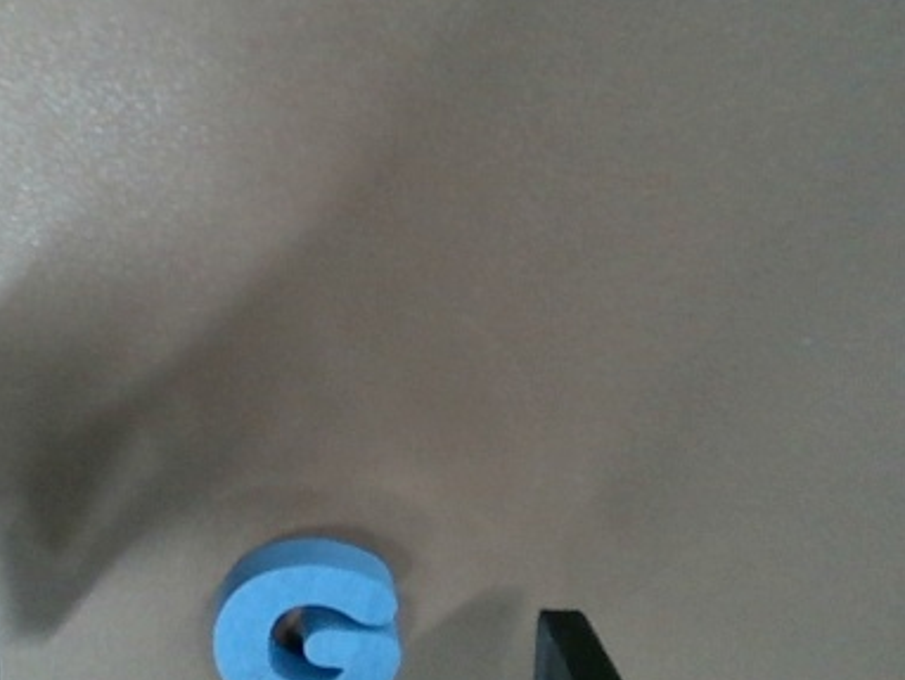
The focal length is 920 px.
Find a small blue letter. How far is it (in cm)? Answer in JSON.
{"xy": [325, 669], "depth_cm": 15.9}
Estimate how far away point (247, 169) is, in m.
0.134
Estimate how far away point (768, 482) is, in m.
0.152
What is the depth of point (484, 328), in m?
0.142
